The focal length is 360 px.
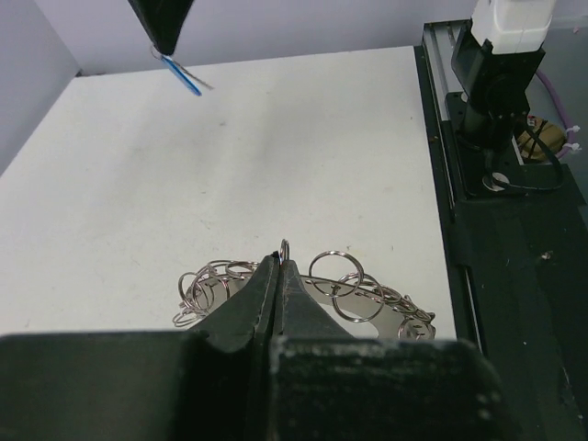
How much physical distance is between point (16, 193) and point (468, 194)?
0.68 m

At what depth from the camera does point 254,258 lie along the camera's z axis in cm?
44.0

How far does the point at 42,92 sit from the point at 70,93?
0.05 meters

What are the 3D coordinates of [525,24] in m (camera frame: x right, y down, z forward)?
(0.217, -0.187, 0.333)

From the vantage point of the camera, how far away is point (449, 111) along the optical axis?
1.694ft

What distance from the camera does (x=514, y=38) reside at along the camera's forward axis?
341 mm

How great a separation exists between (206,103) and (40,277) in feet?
1.23

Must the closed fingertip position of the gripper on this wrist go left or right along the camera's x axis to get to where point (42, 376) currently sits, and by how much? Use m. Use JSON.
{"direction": "left", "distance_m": 0.017}

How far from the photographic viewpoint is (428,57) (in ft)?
2.05

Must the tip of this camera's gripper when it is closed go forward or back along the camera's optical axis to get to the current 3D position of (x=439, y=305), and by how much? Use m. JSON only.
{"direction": "forward", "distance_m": 0.224}

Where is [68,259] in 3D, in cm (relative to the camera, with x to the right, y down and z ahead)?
(-30.2, 4.7, 48.3)

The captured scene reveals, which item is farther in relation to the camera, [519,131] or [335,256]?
[519,131]

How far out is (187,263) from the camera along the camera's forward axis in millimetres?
451

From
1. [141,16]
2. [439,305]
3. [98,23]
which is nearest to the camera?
[141,16]

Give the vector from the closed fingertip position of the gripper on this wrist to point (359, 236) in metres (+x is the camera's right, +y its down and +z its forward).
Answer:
(0.086, -0.003, 0.286)

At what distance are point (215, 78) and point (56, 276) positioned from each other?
0.43m

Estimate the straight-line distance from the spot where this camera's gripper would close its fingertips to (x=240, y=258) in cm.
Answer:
30.1

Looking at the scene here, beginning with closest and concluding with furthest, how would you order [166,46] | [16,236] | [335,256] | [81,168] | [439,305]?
[166,46] → [439,305] → [335,256] → [16,236] → [81,168]

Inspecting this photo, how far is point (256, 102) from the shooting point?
0.62m

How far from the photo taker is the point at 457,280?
15.37 inches

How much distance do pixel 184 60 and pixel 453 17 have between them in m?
0.54

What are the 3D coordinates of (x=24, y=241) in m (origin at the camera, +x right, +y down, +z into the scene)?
(-0.386, 0.024, 0.515)

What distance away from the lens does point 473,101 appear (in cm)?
40.8

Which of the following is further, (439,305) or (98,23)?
(98,23)

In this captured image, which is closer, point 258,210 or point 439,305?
point 439,305

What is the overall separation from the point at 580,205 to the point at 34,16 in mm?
962

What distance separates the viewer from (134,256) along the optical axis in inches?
18.48
